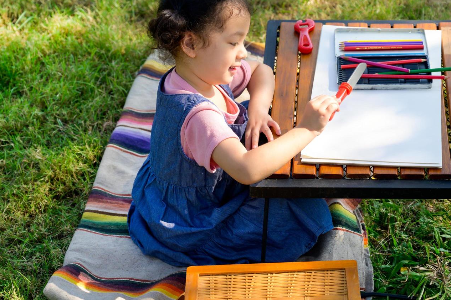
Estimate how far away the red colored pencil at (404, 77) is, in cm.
283.6
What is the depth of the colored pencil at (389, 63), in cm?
287.1
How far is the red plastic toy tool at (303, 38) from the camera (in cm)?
300.4
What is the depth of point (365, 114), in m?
2.76
